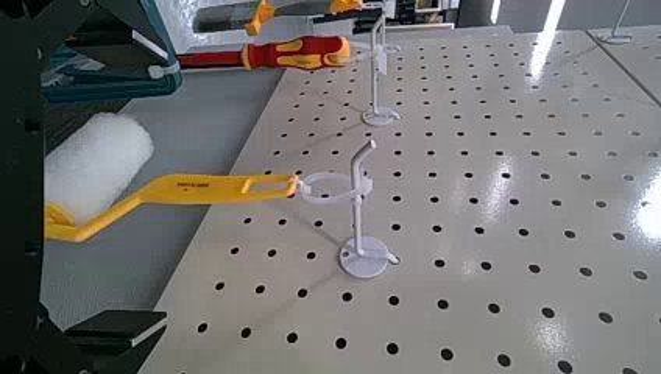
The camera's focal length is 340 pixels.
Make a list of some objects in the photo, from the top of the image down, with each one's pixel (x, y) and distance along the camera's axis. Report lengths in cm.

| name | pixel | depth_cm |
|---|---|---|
| white metal hook | [613, 38] | 41.8 |
| orange gray hand tool | [307, 52] | 29.8 |
| white metal hook | [376, 116] | 35.0 |
| yellow paint roller | [84, 175] | 19.1 |
| white metal hook | [362, 256] | 22.7 |

